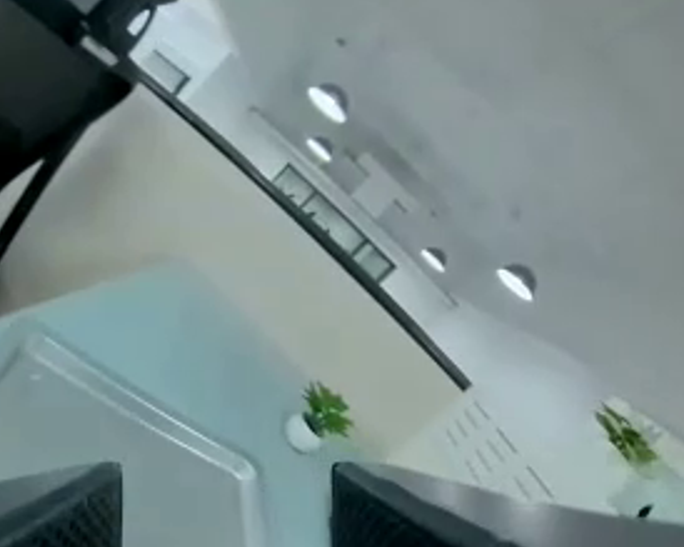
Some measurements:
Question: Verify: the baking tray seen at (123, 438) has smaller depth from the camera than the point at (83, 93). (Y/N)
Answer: Y

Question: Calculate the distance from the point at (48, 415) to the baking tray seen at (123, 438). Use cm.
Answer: about 7.5 centimetres

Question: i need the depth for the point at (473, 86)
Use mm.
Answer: about 3778 millimetres

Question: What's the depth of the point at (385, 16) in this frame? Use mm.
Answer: about 3612 millimetres

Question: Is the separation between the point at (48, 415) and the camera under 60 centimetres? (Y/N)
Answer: Y

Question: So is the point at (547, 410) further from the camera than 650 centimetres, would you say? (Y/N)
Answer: N

